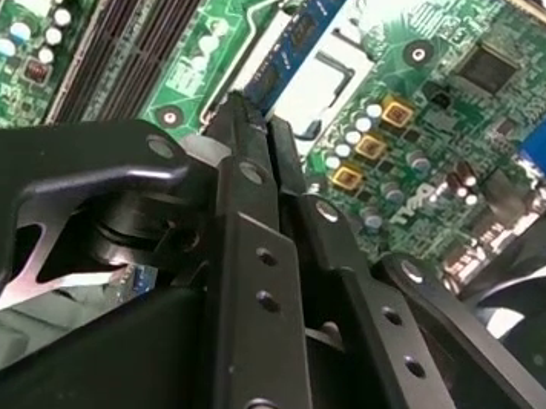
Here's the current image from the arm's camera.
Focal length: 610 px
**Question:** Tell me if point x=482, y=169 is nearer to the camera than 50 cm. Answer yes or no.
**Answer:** Yes

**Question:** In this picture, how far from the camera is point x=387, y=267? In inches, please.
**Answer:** Depth: 5.0 in.

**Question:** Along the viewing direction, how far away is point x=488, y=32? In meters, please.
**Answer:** Roughly 0.248 m from the viewpoint.

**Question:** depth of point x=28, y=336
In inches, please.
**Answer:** It's 12.9 in away.

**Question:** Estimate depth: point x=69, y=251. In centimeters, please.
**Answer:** 10.8 cm or so.

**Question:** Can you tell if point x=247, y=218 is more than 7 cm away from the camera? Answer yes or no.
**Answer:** Yes

